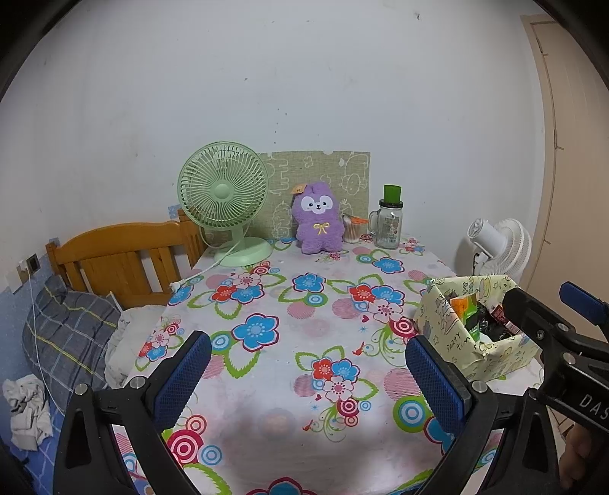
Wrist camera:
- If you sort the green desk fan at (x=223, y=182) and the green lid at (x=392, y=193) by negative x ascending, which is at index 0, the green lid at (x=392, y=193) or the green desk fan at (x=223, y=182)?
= the green lid
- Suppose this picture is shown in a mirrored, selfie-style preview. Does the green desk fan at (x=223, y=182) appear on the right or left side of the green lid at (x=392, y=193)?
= right
